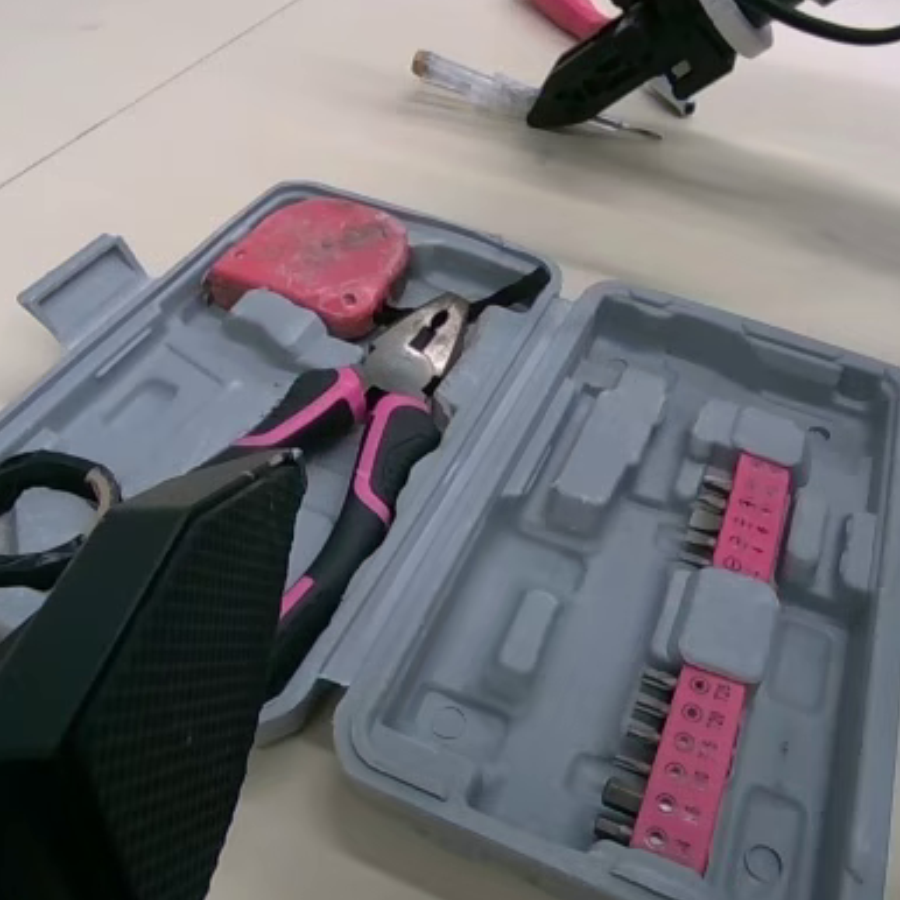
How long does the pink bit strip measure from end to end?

Around 4.4 cm, longest side.

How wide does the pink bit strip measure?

Approximately 1.7 cm.

